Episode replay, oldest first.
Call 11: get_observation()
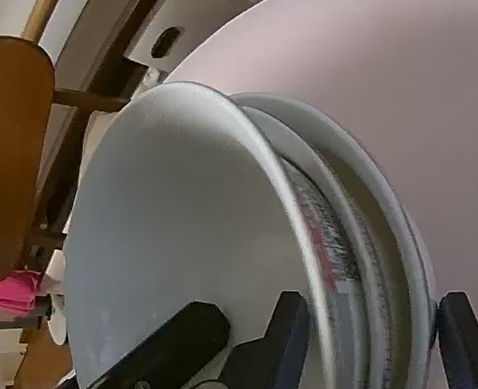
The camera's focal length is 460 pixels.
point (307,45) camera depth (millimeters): 206
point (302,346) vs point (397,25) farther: point (397,25)
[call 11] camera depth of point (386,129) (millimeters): 172
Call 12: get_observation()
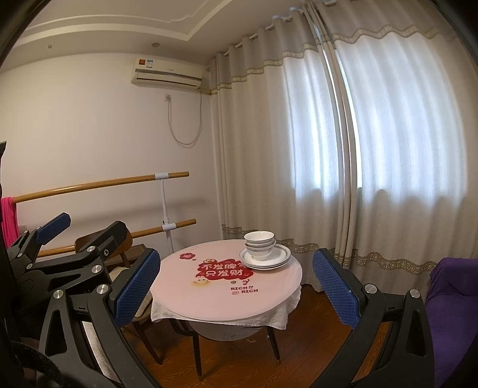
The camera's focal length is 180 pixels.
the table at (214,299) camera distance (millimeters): 525
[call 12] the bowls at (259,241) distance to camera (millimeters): 700
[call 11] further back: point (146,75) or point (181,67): point (146,75)
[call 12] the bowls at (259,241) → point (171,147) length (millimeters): 1644
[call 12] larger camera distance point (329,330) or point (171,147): point (171,147)
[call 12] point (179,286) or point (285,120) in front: point (179,286)
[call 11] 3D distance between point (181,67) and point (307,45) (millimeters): 107
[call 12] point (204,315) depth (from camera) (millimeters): 445
